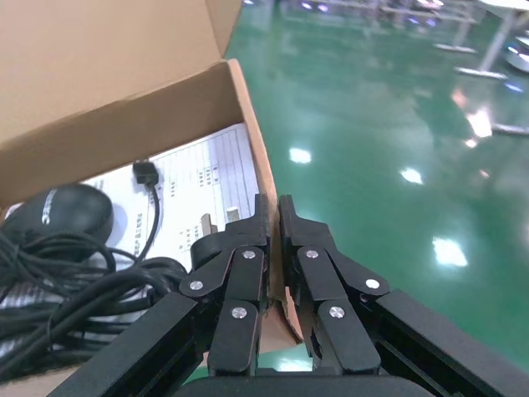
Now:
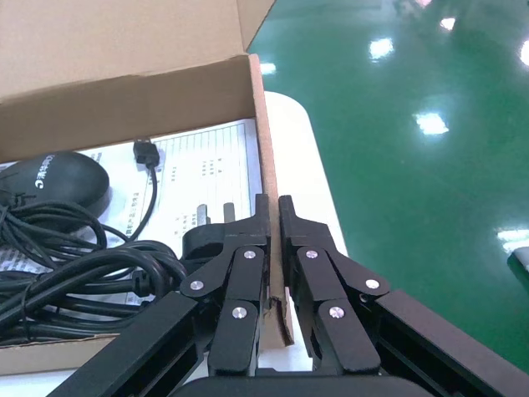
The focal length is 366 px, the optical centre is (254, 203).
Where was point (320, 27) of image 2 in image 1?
[362, 177]
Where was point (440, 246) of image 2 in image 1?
out of view
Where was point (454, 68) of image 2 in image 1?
[477, 255]
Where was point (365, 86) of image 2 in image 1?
[391, 251]
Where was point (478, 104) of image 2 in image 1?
[493, 302]
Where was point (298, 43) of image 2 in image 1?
[340, 187]
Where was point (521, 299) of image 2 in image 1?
out of view
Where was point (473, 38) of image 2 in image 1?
[500, 229]
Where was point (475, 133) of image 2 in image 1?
[484, 333]
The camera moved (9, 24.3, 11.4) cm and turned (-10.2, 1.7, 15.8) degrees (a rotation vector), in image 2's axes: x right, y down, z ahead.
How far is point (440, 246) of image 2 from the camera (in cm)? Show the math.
Same point in image 1: out of view, so can't triangulate
Estimated depth ~ 103.0 cm
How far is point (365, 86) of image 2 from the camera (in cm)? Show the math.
Same point in image 1: (391, 251)
Lens distortion: small
Without the rotation = (391, 251) rotated by (10.2, -1.7, -15.8) degrees = (378, 149)
Shift in y = 149 - 86 = 63 px
Pixels from centre = 149 - 203 = -54 px
Depth = (focal length * move down - pixels from centre * move ahead) / shift = (366 * 24.3 - (-54) * 11.4) / 63 = (8893.8 - (-615.6)) / 63 = 9509.4 / 63 = 150.9 cm
